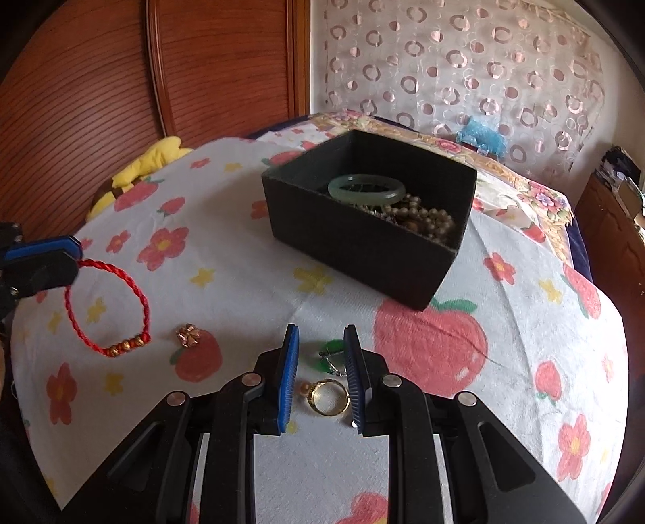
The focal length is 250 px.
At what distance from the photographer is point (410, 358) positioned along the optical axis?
0.131m

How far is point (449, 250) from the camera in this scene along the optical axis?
107 millimetres

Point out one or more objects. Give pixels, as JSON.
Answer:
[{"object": "wooden headboard", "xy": [101, 81]}]

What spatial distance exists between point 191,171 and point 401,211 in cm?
27.7

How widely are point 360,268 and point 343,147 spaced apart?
12.9 cm

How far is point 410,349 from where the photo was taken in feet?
0.440

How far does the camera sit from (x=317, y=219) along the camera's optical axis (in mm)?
148

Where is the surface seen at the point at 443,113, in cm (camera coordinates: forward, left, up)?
(142.9, -91.9, 119.4)

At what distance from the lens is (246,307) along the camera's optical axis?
15.3 cm

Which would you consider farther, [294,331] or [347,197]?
[347,197]

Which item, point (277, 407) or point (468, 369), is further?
point (468, 369)

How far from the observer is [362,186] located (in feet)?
0.764

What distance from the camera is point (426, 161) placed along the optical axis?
0.633ft

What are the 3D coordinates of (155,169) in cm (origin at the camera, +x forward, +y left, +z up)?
(46.2, 40.0, 24.6)

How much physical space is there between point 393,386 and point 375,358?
0.066 ft

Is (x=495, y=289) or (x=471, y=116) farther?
(x=471, y=116)

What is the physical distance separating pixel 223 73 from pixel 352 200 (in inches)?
37.36

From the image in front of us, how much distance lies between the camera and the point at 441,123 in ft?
4.920
